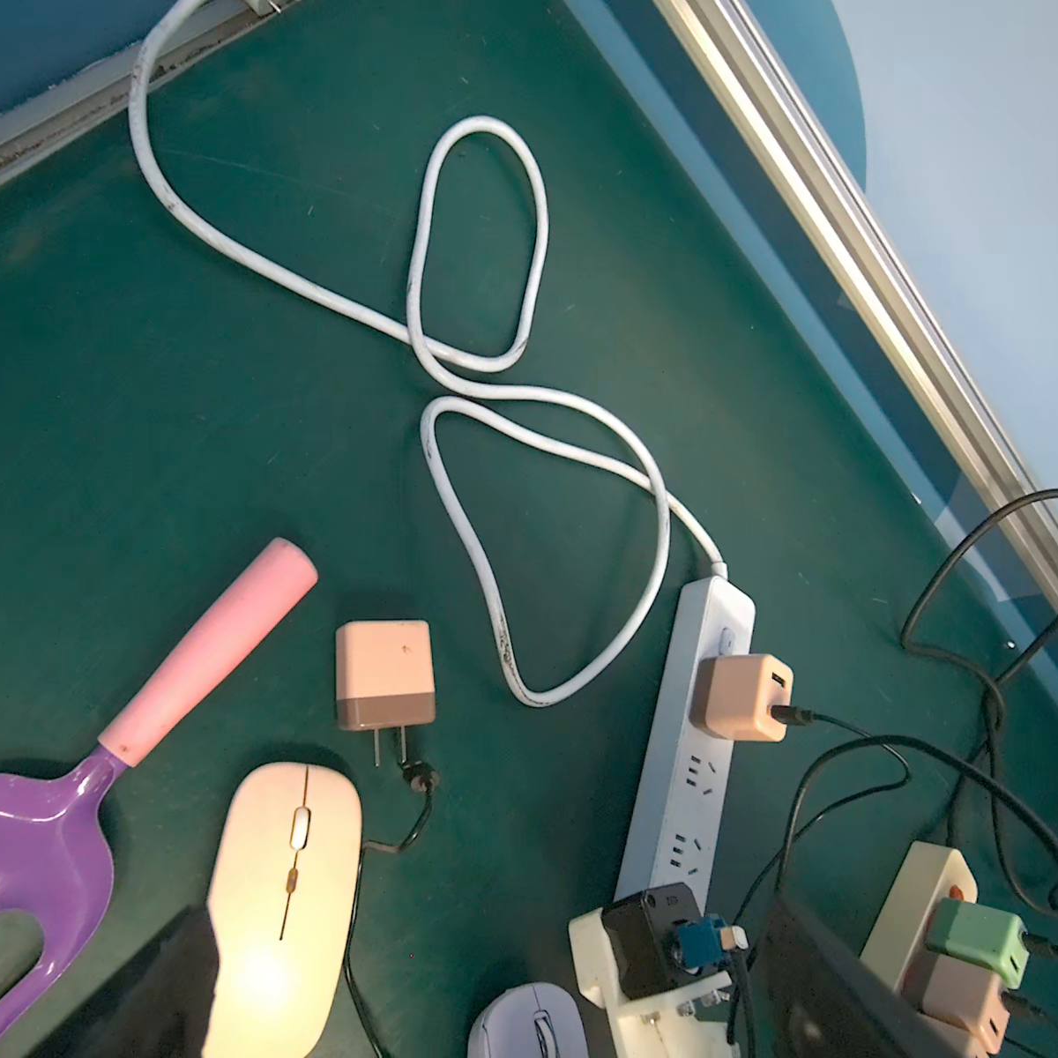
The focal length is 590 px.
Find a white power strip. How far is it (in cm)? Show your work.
Position in the image: (672, 824)
Edge pixels: (649, 734), (732, 748)
Span in pixels = √((732 − 649)² + (748 − 734)²) = 84 px
Real span ≈ 4.9 cm
Depth = focal length × real span ÷ span in pixels = 590 × 4.9 ÷ 84 = 34.4 cm
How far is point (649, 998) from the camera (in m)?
0.216
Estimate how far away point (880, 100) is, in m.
0.391
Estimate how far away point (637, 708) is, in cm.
35.5
